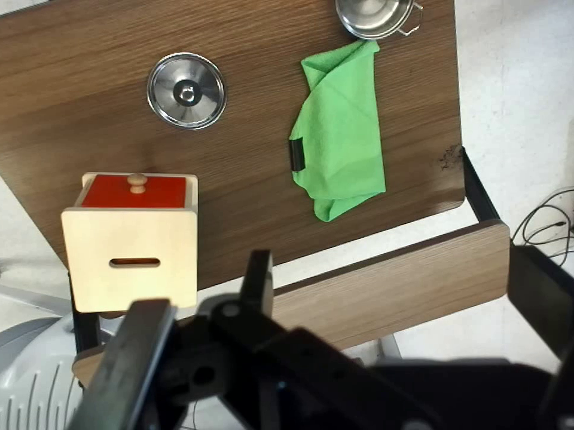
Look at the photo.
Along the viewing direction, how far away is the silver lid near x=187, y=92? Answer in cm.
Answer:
56.5 centimeters
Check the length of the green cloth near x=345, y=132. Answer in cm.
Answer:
23.3 centimeters
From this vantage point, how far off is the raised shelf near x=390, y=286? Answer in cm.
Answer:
61.1 centimeters
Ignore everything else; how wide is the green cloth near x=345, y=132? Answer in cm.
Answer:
12.6 centimeters
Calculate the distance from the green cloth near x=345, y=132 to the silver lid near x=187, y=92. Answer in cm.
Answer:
21.5 centimeters
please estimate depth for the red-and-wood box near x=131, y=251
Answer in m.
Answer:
0.533 meters
